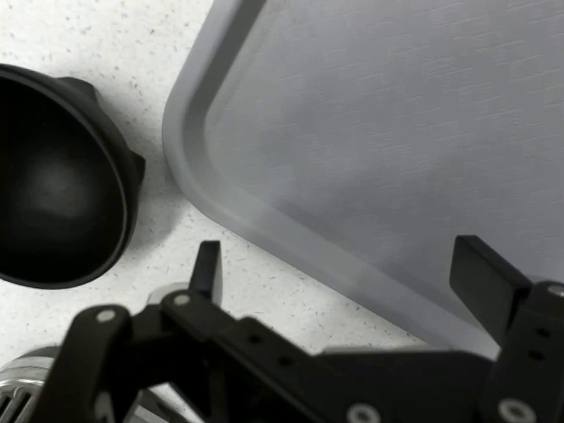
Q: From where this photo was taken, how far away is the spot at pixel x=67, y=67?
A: The camera is 0.237 m from the spot at pixel x=67, y=67.
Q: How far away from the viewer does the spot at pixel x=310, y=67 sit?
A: 0.225 m, roughly.
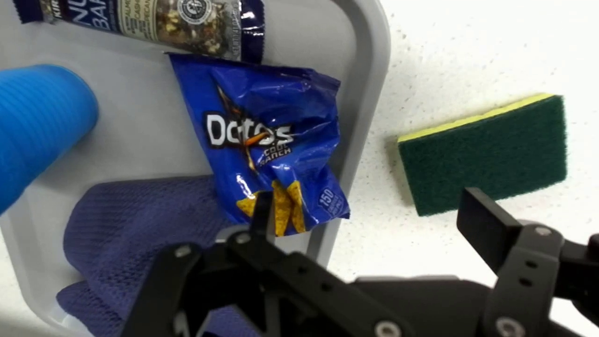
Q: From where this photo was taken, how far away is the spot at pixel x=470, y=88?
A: The camera is 0.242 m from the spot at pixel x=470, y=88.
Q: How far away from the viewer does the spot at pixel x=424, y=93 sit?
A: 0.246 m, roughly.
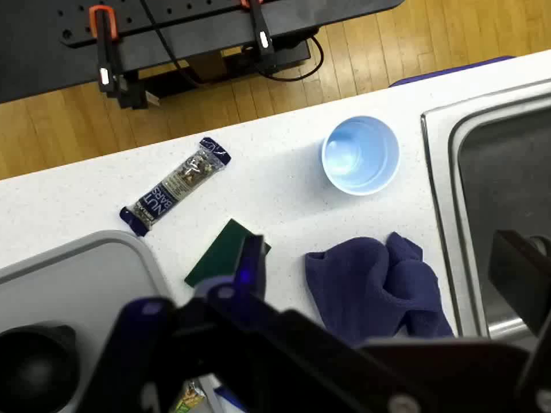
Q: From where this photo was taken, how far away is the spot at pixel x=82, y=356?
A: The camera is 0.606 m from the spot at pixel x=82, y=356.
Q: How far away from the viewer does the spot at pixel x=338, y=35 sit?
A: 1.395 m, roughly.
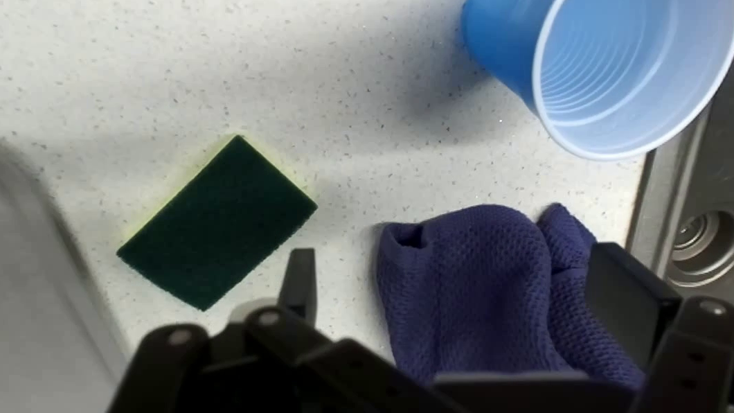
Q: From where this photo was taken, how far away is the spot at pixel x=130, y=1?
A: The camera is 0.264 m from the spot at pixel x=130, y=1.
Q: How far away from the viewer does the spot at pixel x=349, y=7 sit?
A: 0.288 m, roughly.
